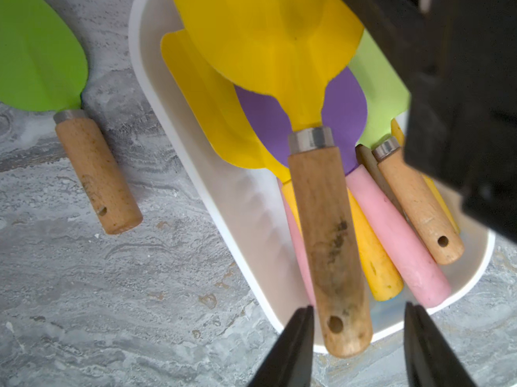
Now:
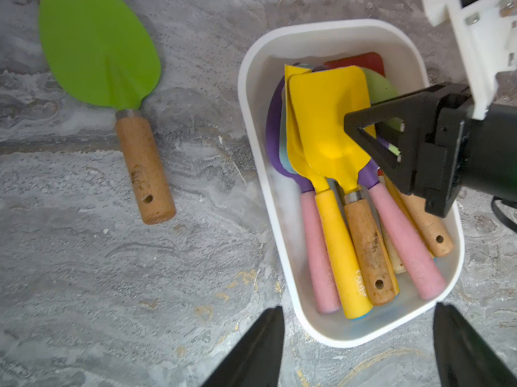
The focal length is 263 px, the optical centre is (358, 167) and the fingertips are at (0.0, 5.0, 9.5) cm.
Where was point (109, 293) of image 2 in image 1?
[119, 289]
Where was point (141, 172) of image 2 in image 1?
[90, 182]
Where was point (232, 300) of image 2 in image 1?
[232, 288]
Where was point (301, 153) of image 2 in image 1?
[237, 142]
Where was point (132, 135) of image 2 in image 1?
[71, 142]
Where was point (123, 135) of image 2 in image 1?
[64, 143]
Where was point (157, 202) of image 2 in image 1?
[112, 213]
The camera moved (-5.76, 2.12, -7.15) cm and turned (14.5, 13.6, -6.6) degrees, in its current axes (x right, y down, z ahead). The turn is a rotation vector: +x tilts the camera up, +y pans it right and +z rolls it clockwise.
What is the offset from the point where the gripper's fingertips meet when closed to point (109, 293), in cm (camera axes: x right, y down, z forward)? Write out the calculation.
Match in image 1: (119, 289)
Lens distortion: small
With the camera's turn undone = (119, 289) rotated by (-14.5, -13.6, 6.6) degrees = (-134, 400)
Shift in x = -134 - 109 = -243 px
Pixels from centre = -134 - 358 = -492 px
Depth = (focal length × move right - pixels from centre × move ahead) / shift = (263 × (-5.76) - (-492) × (-7.15)) / (-243) = (-1514.88 - 3517.8) / (-243) = -5032.68 / (-243) = 20.7 cm
Right of the camera ≈ -19.7 cm
Down from the camera ≈ 9.3 cm
From the fingertips = (right, down, depth) - fingertips = (-19.7, 9.3, 20.7) - (0.0, 5.0, 9.5) = (-19.7, 4.3, 11.2) cm
Between the fingers? no
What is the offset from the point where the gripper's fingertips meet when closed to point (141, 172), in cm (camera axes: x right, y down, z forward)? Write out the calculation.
Match in image 1: (90, 182)
Lens distortion: small
With the camera's turn undone = (90, 182) rotated by (-14.5, -13.6, 6.6) degrees = (-104, 221)
Shift in x = -104 - 141 = -245 px
Pixels from centre = -104 - 358 = -462 px
Depth = (focal length × move right - pixels from centre × move ahead) / shift = (263 × (-5.76) - (-462) × (-7.15)) / (-245) = (-1514.88 - 3303.3) / (-245) = -4818.18 / (-245) = 19.7 cm
Right of the camera = (x - centre x) × depth / focal length = (141 - 358) × 19.7 / 263 = -16.3 cm
Down from the camera = (y - centre y) × depth / focal length = (172 - 167) × 19.7 / 263 = 0.4 cm
From the fingertips = (right, down, depth) - fingertips = (-16.3, 0.4, 19.7) - (0.0, 5.0, 9.5) = (-16.3, -4.6, 10.2) cm
Between the fingers? no
